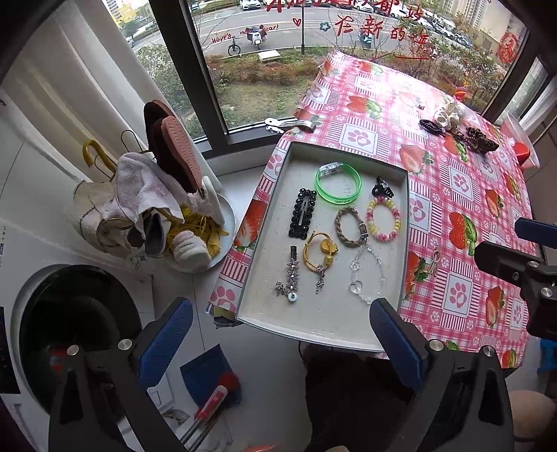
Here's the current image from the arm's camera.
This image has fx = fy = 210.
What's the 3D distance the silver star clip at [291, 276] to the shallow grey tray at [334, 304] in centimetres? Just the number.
7.3
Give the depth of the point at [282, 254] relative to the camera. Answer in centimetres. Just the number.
31.5
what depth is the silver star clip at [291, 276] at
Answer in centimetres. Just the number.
29.6
